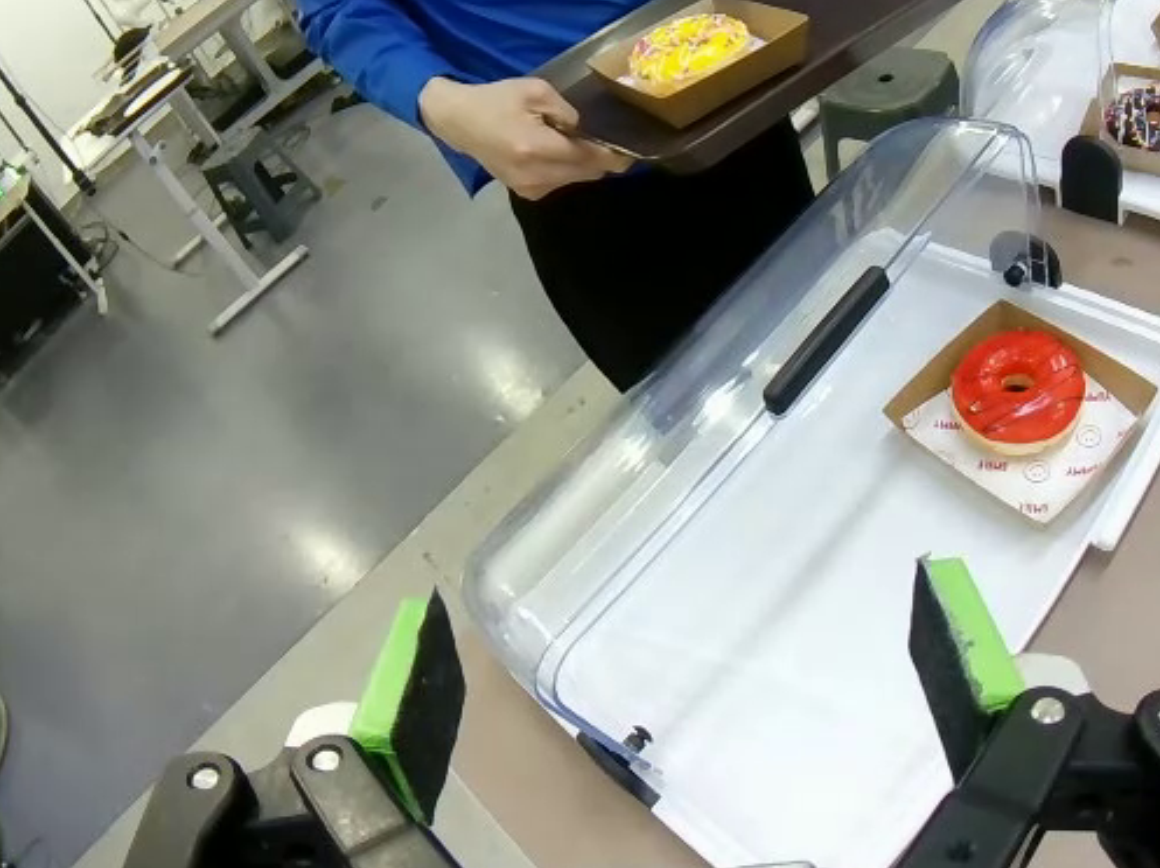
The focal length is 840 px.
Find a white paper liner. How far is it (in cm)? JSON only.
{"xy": [1032, 484], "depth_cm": 49.8}
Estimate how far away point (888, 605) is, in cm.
48.7
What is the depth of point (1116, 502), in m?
0.450
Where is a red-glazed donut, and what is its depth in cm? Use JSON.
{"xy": [1021, 383], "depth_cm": 52.1}
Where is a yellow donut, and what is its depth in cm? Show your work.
Position in the image: (685, 47)
Edges: (628, 64), (747, 30)
Span in the image = sqrt((747 - 628)^2 + (64 - 30)^2) = 124 px
Real span: about 9.3 cm
Depth = focal length * real span / span in the image = 840 * 9.3 / 124 = 63.0 cm
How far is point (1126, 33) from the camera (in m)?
0.772
